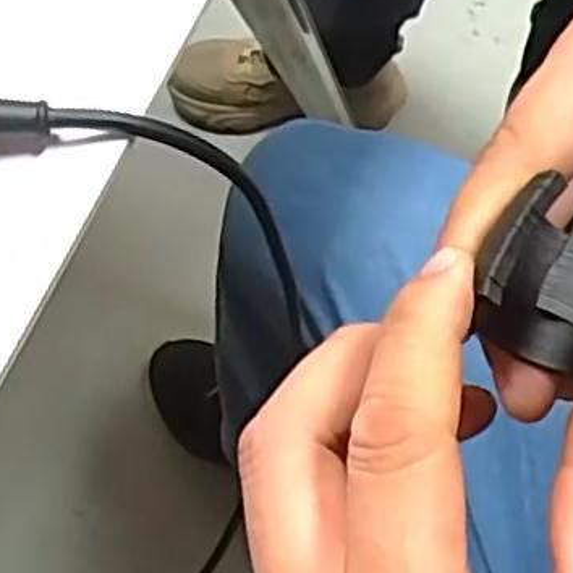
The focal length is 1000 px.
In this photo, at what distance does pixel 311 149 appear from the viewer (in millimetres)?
526

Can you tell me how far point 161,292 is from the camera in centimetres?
102.4

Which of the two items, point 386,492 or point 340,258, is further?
point 340,258

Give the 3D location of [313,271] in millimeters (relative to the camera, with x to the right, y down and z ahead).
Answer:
(13, -8, 497)

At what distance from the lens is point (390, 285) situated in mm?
488

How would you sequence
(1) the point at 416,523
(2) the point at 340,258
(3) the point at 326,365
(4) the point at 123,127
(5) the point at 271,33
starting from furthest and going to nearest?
1. (5) the point at 271,33
2. (2) the point at 340,258
3. (4) the point at 123,127
4. (3) the point at 326,365
5. (1) the point at 416,523

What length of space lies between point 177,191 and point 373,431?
2.740 feet

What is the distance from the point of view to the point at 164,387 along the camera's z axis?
1.014 metres

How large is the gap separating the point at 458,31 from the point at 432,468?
1066mm

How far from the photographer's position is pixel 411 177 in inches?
20.10

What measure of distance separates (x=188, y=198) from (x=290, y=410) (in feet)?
2.663

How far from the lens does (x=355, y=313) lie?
1.617 ft

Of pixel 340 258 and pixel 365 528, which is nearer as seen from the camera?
pixel 365 528

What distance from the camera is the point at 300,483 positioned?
0.208 m

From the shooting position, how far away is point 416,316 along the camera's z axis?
0.660 feet

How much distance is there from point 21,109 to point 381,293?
23.5 cm

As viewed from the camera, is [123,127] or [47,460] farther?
[47,460]

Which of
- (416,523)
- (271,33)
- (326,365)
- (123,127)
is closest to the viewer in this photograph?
(416,523)

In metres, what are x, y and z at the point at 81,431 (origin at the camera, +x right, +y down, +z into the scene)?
(-0.201, 0.142, 0.991)

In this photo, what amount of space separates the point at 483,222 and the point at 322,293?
0.273 m

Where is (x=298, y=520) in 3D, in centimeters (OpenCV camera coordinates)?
(0.3, 4.8, 20.5)

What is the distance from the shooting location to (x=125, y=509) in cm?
98.8
